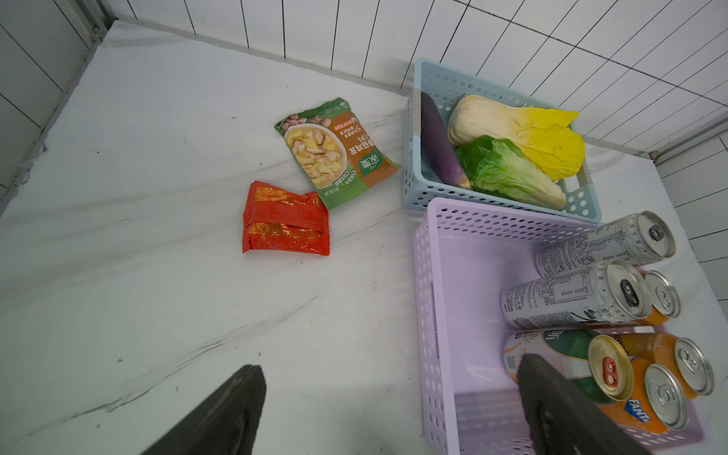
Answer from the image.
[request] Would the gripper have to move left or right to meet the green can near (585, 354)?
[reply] From the hand's current position, the green can near (585, 354) is to the right.
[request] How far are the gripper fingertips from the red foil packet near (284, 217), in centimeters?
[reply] From the end effector fingertips to the red foil packet near (284, 217) it is 23.6 centimeters.
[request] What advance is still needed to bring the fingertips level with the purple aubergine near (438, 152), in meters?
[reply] The purple aubergine near (438, 152) lies ahead of the gripper tips, along the gripper axis, by 0.303 meters.
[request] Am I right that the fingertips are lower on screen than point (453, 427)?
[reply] No.
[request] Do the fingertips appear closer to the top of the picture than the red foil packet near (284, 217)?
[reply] No.
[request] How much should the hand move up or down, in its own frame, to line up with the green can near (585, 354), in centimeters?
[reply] The up/down offset of the green can near (585, 354) from the tool axis, in the end effector's frame, is 12.0 centimeters down.
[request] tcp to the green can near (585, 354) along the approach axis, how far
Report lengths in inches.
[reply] The axial distance from the jaws to the green can near (585, 354) is 4.0 inches.
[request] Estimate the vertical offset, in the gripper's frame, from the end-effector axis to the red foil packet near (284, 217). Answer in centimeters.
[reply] In gripper coordinates, the vertical correction needed to align with the red foil packet near (284, 217) is 3.6 centimeters down.
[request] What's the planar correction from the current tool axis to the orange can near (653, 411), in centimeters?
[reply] The in-plane displacement from the gripper axis to the orange can near (653, 411) amounts to 26.6 centimeters to the right and 16.7 centimeters down.
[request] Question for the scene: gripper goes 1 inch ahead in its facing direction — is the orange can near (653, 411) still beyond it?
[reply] Yes
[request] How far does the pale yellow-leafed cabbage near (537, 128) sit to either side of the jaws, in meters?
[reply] The left-right offset of the pale yellow-leafed cabbage near (537, 128) with respect to the end effector is 0.249 meters to the right.
